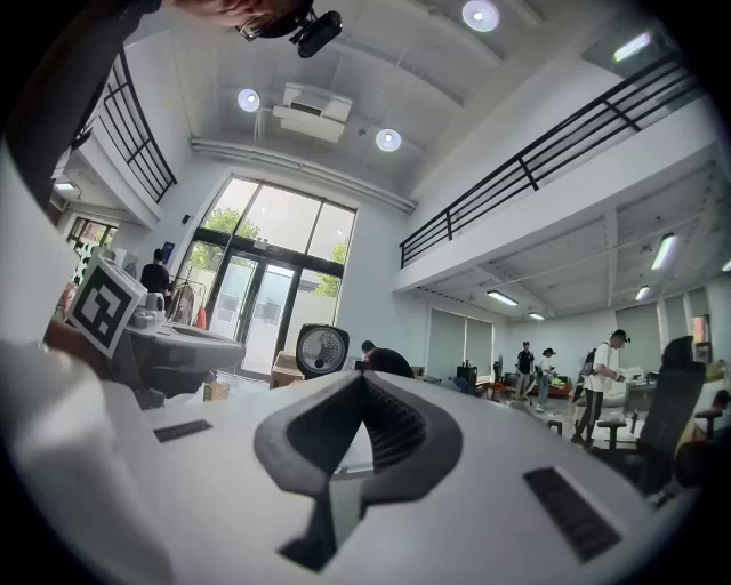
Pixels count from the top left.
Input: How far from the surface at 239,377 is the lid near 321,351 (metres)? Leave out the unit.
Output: 3.06
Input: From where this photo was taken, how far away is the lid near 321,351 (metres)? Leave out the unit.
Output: 0.82
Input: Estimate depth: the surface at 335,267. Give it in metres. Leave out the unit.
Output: 3.84
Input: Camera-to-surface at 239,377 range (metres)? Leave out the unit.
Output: 2.55
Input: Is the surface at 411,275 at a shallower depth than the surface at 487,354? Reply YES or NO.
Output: YES
